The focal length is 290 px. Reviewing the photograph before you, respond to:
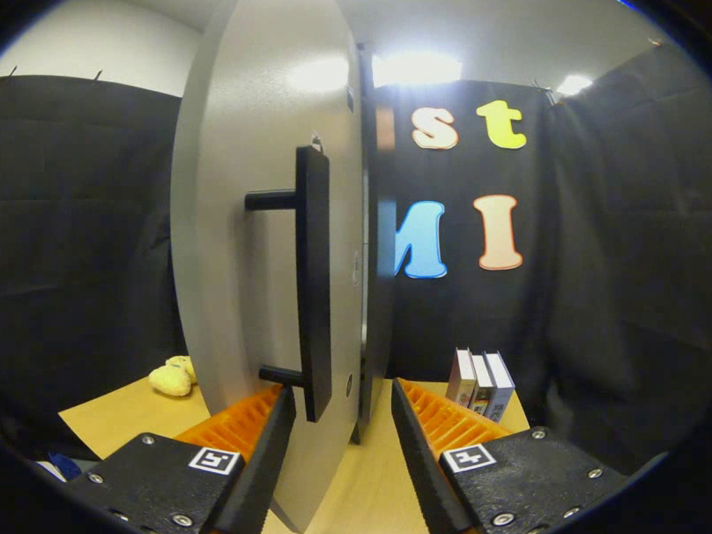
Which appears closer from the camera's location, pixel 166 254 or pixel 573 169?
pixel 573 169

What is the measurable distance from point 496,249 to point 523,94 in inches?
31.43

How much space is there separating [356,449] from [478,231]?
2.827 feet

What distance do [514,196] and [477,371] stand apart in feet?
2.46

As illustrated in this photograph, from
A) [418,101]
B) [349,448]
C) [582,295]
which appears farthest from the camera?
[418,101]

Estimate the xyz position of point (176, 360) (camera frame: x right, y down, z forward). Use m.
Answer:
(-0.534, 0.327, 0.703)

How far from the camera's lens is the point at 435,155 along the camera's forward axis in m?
1.00

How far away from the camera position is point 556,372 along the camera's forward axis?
31.18 inches

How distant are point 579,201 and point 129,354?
1.82 metres

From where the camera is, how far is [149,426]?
472mm

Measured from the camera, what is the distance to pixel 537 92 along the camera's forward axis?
83.5 centimetres

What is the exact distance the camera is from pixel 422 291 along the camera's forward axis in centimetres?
101.8

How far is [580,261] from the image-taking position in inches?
30.03

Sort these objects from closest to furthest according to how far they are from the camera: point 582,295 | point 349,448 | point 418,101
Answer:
point 349,448 → point 582,295 → point 418,101

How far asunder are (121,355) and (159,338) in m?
0.21

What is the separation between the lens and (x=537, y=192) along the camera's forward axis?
0.88 m

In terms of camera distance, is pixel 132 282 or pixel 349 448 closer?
pixel 349 448

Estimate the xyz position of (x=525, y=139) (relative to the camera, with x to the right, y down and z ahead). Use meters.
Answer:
(0.663, -0.559, 0.876)

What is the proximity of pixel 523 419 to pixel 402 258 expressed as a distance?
0.74 meters

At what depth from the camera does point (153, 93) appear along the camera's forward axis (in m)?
0.87

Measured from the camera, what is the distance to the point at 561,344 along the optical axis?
0.79 m

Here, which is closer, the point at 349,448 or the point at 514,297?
the point at 349,448

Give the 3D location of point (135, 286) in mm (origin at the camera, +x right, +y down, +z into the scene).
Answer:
(-883, 98, 912)
